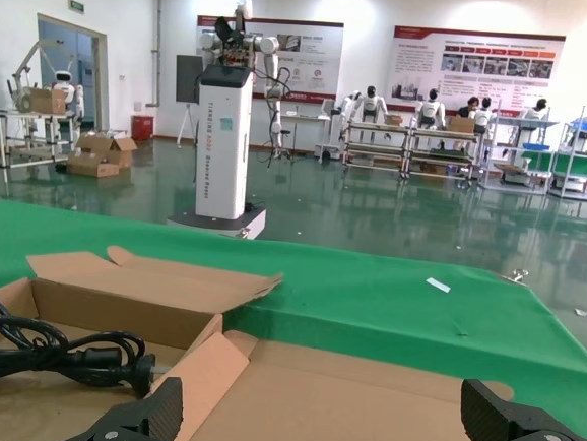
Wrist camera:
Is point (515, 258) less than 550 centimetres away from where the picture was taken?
Yes.

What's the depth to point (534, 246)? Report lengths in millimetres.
Somewhere near 3539 millimetres.

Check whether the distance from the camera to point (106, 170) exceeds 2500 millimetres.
Yes.

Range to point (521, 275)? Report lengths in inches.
Depth: 112.9 inches.

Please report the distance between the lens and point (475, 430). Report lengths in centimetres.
13.3 centimetres.

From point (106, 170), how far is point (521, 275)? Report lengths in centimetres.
They're about 452.3 centimetres apart.

